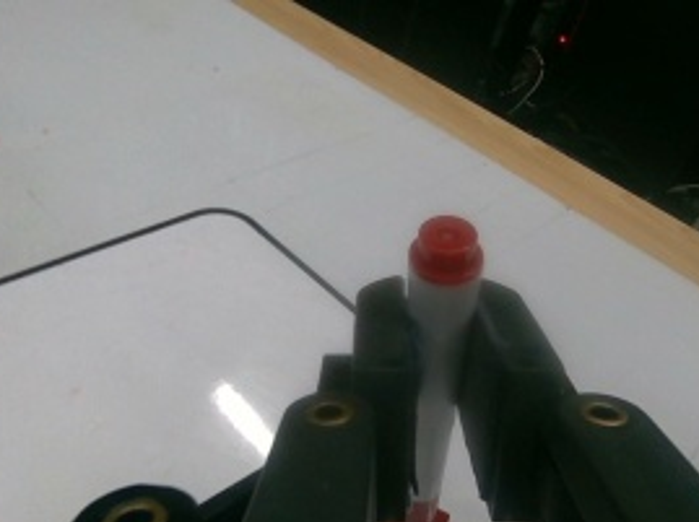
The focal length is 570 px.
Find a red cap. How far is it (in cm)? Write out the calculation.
Position in the image: (445, 253)
Edge pixels: (411, 250), (482, 250)
Span in pixels = 482 − 411 = 71 px
Physical span ≈ 1.1 cm
Depth = focal length × physical span ÷ span in pixels = 570 × 1.1 ÷ 71 = 8.8 cm
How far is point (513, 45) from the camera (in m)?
1.702
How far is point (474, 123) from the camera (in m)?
0.433
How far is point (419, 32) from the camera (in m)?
1.420
